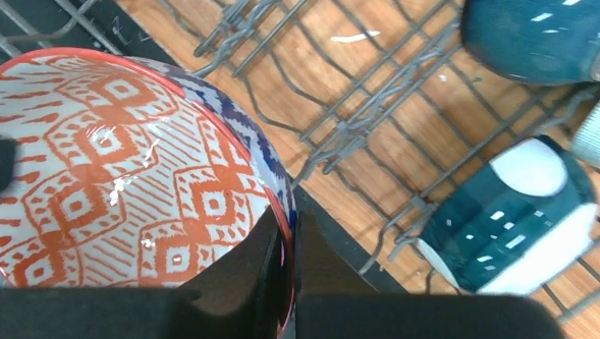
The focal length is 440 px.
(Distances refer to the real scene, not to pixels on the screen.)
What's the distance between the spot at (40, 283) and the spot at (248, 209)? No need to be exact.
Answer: Roughly 8 cm.
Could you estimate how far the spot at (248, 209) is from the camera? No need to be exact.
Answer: Approximately 17 cm.
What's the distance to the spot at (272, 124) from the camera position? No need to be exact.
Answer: 31 cm.
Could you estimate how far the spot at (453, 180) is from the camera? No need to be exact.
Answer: Depth: 34 cm.
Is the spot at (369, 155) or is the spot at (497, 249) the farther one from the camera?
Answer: It would be the spot at (369, 155).
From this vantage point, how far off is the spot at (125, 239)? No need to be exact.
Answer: Depth: 19 cm.
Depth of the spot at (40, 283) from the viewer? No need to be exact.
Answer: The camera is 17 cm from the spot at (40, 283).
